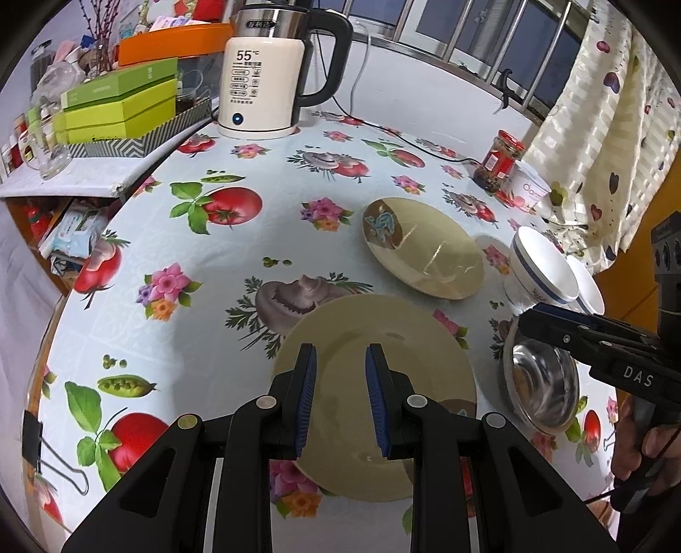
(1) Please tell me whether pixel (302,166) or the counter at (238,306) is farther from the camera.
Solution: pixel (302,166)
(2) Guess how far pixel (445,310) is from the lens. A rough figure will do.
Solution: 24 cm
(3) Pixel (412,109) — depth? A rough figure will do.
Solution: 58 cm
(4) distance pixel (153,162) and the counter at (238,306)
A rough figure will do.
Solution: 32 cm
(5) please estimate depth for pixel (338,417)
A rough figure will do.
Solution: 16 cm
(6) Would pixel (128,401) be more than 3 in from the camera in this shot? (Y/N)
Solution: Y
